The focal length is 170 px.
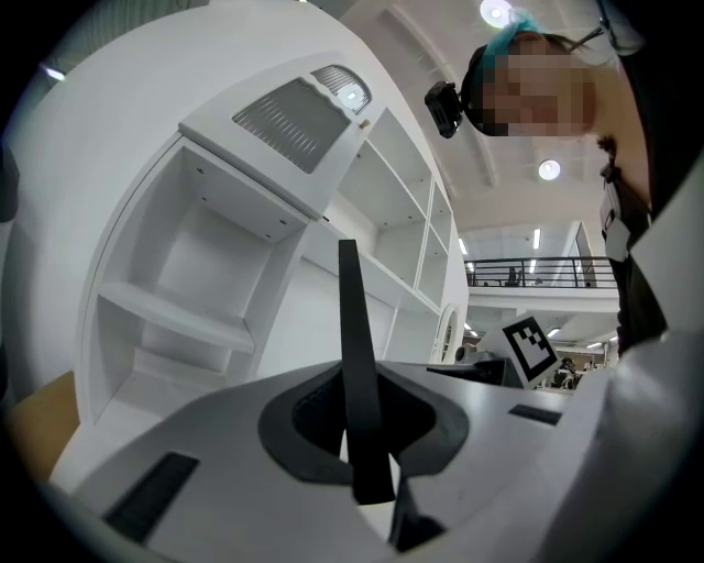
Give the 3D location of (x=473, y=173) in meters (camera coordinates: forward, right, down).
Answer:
(3.827, 3.564, -3.198)

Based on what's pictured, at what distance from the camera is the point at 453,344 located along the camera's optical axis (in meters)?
1.585

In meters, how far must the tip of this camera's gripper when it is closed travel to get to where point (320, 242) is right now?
0.318

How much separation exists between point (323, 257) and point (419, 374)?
0.434 m

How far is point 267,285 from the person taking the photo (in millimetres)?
316

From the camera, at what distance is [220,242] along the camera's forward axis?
372mm

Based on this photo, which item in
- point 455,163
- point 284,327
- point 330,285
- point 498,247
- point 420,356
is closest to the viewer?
point 284,327

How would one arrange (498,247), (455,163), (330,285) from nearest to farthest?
(330,285) → (455,163) → (498,247)

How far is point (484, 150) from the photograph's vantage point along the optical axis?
308.2cm

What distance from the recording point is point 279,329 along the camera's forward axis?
1.608 ft

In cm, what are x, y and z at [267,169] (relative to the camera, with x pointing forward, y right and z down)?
(21.7, -13.7, -17.4)

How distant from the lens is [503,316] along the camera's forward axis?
402.3 centimetres

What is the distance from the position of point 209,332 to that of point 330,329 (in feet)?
1.524

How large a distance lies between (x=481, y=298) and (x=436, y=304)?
378.4cm

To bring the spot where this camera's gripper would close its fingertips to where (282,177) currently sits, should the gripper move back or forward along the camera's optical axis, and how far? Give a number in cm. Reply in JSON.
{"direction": "forward", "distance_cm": 12.4}

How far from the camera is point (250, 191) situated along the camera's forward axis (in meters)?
0.229

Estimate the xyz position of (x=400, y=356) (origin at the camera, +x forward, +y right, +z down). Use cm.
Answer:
(75.8, 22.9, 38.0)

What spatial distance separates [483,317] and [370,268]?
19.876 feet

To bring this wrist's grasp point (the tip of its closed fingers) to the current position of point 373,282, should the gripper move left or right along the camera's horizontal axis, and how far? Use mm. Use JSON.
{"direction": "right", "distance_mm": 56}

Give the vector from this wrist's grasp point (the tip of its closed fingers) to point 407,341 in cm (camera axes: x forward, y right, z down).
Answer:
(66.0, 25.4, 25.1)

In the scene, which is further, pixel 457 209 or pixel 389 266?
pixel 457 209

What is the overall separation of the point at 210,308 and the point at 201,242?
0.174 m

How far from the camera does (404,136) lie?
569 mm

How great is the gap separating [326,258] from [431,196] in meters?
0.568

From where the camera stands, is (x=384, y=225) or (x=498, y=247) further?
(x=498, y=247)

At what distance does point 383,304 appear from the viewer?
2.723 feet

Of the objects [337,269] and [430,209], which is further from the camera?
[430,209]
